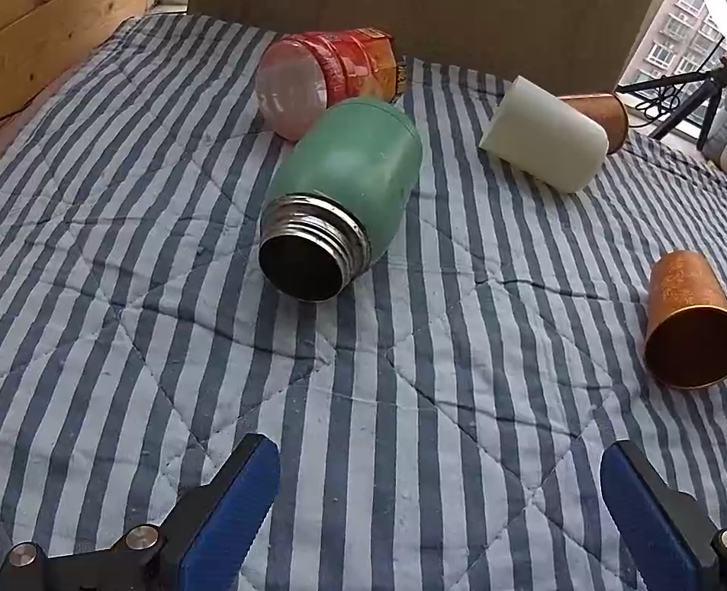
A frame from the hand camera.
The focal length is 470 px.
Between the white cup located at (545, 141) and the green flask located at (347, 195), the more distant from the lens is the white cup.
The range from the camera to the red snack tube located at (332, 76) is thirty centimetres.
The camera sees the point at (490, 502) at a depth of twenty centimetres.
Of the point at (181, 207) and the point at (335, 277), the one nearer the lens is the point at (335, 277).
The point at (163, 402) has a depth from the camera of twenty centimetres.
